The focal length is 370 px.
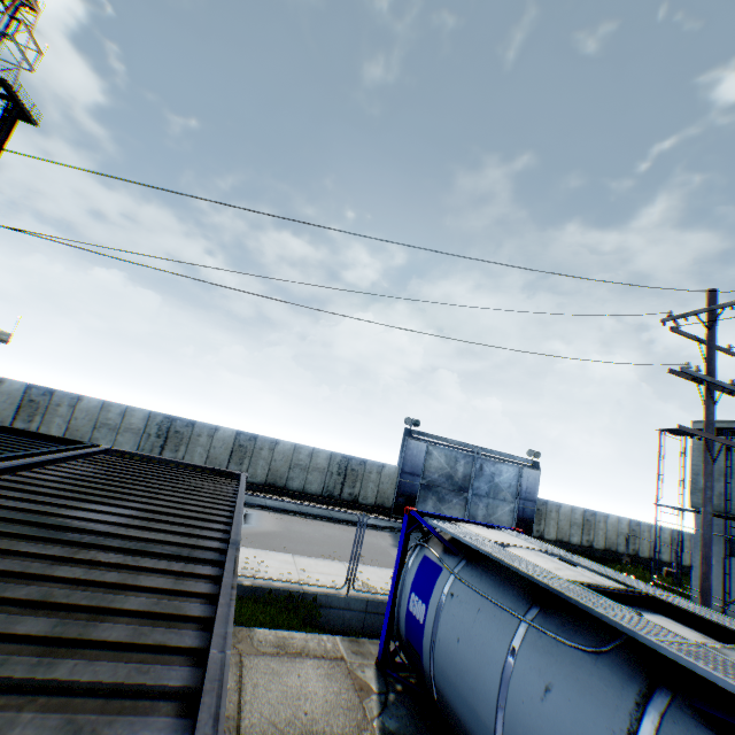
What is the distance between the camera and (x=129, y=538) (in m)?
2.98

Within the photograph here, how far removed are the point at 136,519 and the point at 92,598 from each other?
5.49 feet

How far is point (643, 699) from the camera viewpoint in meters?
3.20

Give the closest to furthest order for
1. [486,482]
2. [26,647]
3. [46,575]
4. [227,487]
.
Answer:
1. [26,647]
2. [46,575]
3. [227,487]
4. [486,482]

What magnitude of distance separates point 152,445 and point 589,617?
74.3 ft

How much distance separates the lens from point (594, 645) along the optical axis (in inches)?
150

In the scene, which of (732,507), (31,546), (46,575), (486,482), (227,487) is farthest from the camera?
(486,482)

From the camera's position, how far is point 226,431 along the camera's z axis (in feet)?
73.5

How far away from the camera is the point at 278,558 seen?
11961 mm

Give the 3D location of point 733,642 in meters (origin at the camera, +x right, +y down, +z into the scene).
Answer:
(4.09, 3.08, 4.11)

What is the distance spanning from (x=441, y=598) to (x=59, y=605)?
5.56m

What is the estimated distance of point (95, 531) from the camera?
2932 millimetres

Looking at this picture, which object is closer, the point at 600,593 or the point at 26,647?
the point at 26,647

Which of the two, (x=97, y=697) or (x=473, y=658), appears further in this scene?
(x=473, y=658)

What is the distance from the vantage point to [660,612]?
15.8 ft

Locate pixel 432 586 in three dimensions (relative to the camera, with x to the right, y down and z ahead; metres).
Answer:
(1.12, 3.76, 6.32)

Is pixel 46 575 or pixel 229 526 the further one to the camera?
pixel 229 526

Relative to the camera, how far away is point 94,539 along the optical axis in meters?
2.76

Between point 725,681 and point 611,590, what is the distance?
2.34 meters

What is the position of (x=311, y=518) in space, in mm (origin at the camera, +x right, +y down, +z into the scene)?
(-3031, 8219, 20000)

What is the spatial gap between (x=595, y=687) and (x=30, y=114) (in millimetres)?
48863

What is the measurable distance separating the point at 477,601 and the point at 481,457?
2334cm

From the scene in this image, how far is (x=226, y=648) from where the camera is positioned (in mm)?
1636
